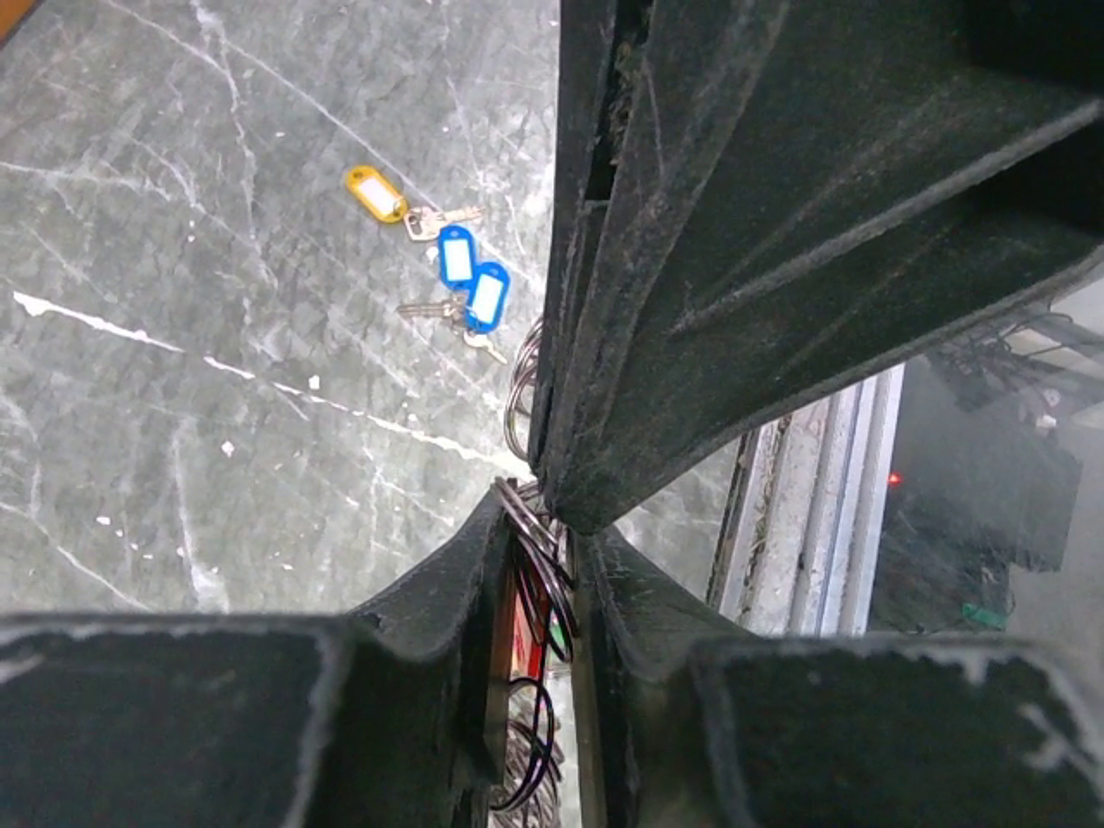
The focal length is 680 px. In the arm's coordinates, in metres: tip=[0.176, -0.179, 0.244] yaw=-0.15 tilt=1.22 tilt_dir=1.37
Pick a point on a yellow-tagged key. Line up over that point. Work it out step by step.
Yellow-tagged key: at (373, 190)
Spot straight below the gripper: (556, 503)
Gap right in the image ≈ -0.089 m
Gap up in the image ≈ 0.253 m
Image right, in the arm's axes = (cos(yaw), sin(yaw)) = (cos(-0.15), sin(-0.15)) = (0.989, -0.149)
Image up, in the arm's axes = (-sin(yaw), cos(yaw)) = (0.149, 0.989)
Move = gap right × image right + gap up × image up = -0.089 × (0.989, -0.149) + 0.253 × (0.149, 0.989) = (-0.050, 0.263) m
New position = tip + move = (0.176, -0.179) + (-0.050, 0.263) = (0.126, 0.084) m
Length of the move = √((-0.050)² + 0.263²) = 0.268 m
Already lined up (within 0.02 m)? 0.268 ≥ 0.02, so no
